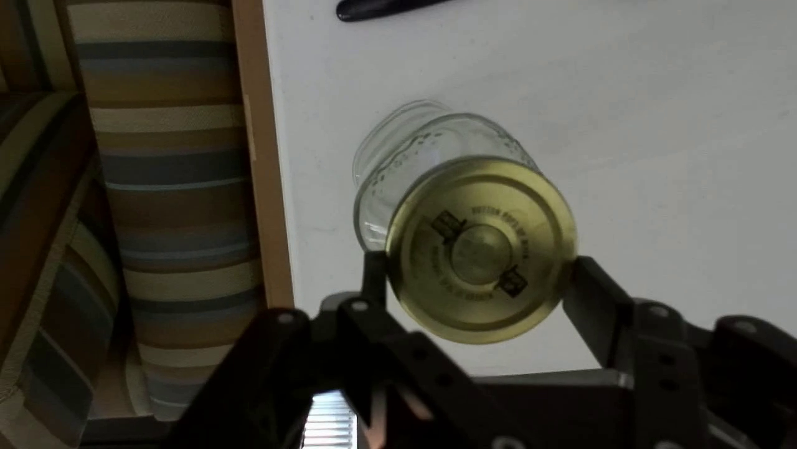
- Before I do anything, I need to know how wide the gold lid is.
1) 17.4 centimetres
2) 10.5 centimetres
3) 6.4 centimetres
- 3)
